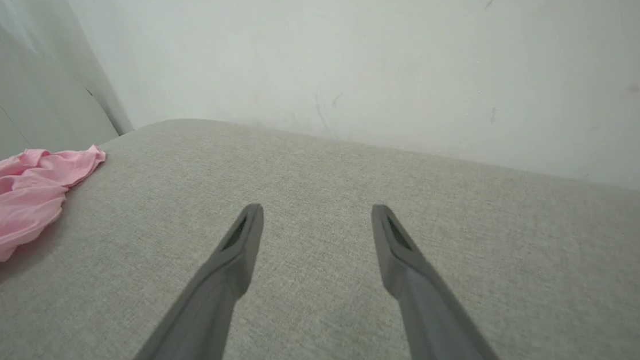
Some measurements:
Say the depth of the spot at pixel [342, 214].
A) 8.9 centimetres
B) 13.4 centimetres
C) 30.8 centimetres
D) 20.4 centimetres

D

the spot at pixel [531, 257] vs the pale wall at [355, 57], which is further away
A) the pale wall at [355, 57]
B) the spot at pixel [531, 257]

A

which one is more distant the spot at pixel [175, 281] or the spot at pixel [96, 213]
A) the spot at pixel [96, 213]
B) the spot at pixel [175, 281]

A

